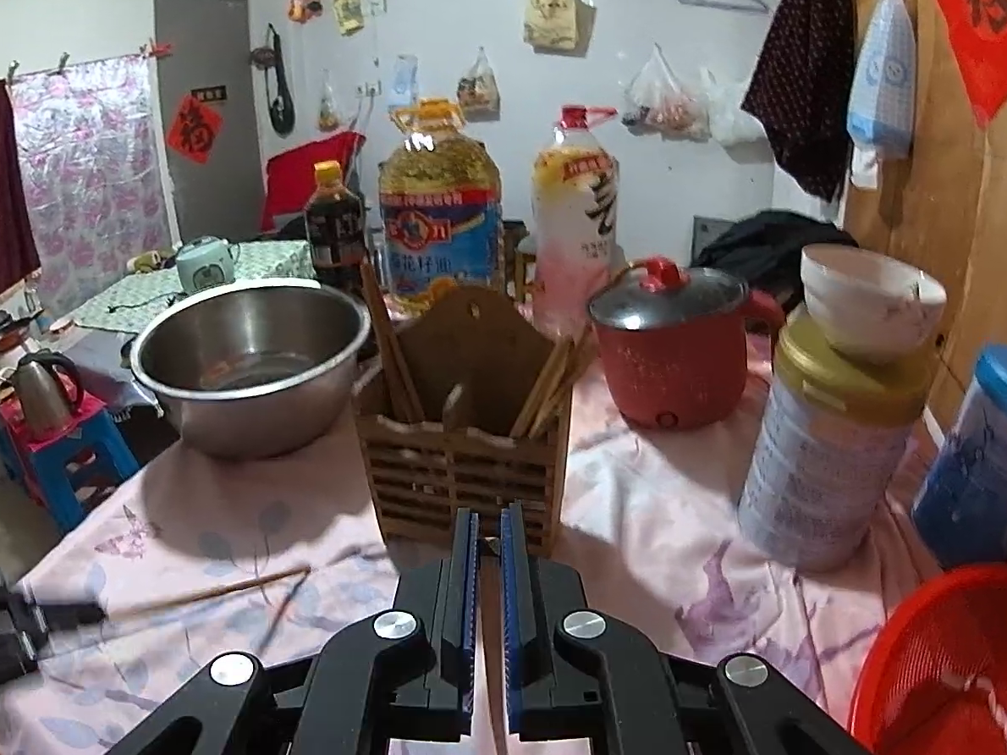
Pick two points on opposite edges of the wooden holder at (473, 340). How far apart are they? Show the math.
Actual span ≈ 19.1 cm
Edge pixels: (449, 541), (472, 287)
Apparent span = √((472 - 449)² + (541 - 287)²) = 255 px
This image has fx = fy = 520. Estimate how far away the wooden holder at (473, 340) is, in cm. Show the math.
Distance from the camera = focal length · actual span / apparent span = 520 · 19.1 / 255 = 38.9 cm
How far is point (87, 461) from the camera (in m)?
1.45
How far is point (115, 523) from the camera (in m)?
0.41
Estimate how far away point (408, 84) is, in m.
2.50
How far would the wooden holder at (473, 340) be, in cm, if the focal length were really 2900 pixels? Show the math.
Distance from the camera = focal length · actual span / apparent span = 2900 · 19.1 / 255 = 217.2 cm
